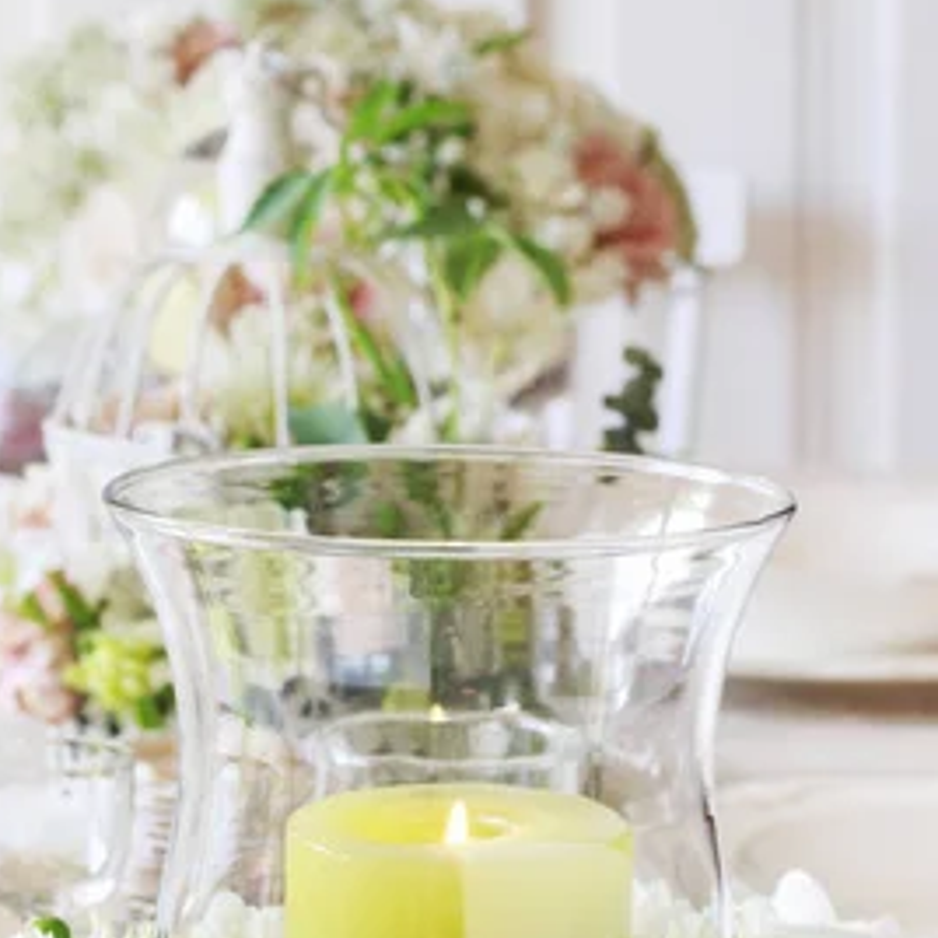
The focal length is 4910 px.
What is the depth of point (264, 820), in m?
1.024
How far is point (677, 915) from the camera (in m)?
1.023
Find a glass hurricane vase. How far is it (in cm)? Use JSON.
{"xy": [453, 743], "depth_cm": 102.0}
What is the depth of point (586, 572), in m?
0.990
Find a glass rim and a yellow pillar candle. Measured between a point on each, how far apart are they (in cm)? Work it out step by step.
Glass rim: pixel (446, 544), depth: about 98.0 cm
Yellow pillar candle: pixel (463, 922), depth: about 99.8 cm
Difference across the image: about 7.6 cm
Depth difference = 99.8 - 98.0 = 1.8 cm
Total distance = sqrt(difference across the image^2 + depth difference^2) = sqrt(7.6^2 + 1.8^2) = 7.8 cm
